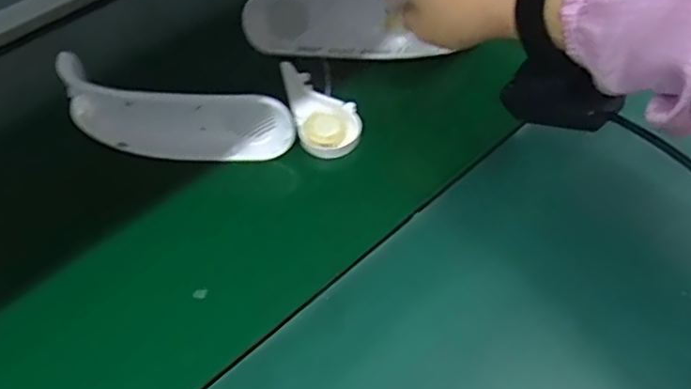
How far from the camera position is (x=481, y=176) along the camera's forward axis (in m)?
0.46

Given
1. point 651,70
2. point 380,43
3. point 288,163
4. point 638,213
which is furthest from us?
point 380,43

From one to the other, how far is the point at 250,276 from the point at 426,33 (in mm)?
225

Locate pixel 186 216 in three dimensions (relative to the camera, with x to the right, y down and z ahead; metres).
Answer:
(-0.123, 0.017, 0.462)

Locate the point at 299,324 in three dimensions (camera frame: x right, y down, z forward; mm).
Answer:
(-36, 98, 458)

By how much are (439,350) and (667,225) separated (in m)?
0.17

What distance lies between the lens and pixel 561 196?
17.59 inches

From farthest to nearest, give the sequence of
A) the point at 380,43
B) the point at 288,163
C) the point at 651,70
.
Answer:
the point at 380,43, the point at 288,163, the point at 651,70

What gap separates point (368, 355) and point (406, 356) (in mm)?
27

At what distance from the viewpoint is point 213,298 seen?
0.46m

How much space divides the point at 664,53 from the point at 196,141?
0.31 metres

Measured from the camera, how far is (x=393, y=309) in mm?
451

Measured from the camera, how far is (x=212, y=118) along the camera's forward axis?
1.503 ft

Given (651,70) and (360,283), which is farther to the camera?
(360,283)

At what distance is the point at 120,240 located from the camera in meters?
0.45

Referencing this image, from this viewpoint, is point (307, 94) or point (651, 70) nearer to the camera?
point (651, 70)

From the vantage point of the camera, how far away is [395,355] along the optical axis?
448 mm

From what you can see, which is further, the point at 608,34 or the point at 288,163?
the point at 288,163

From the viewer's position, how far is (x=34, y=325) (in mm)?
408

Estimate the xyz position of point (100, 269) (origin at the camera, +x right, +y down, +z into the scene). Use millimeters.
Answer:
(-182, 55, 439)

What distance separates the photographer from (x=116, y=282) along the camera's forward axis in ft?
1.45

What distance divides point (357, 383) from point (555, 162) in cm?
21.5

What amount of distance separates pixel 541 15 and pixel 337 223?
0.20 meters
